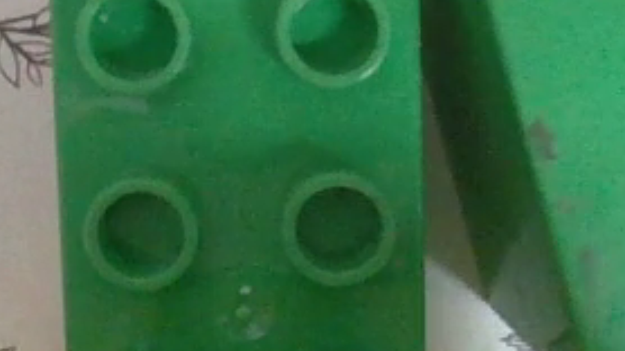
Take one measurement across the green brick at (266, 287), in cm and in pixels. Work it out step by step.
Physical size ≈ 2.9 cm
Edge pixels: (63, 293), (421, 283)
Size in pixels = √((421 - 63)² + (293 - 283)²) = 358 px
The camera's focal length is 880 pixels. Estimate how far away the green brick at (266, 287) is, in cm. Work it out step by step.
Depth = focal length × physical size / size in pixels = 880 × 2.9 / 358 = 7.1 cm
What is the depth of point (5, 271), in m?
0.10
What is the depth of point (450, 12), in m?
0.08
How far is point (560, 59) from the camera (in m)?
0.07
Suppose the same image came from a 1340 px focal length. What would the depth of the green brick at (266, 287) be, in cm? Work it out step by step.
Depth = focal length × physical size / size in pixels = 1340 × 2.9 / 358 = 10.9 cm
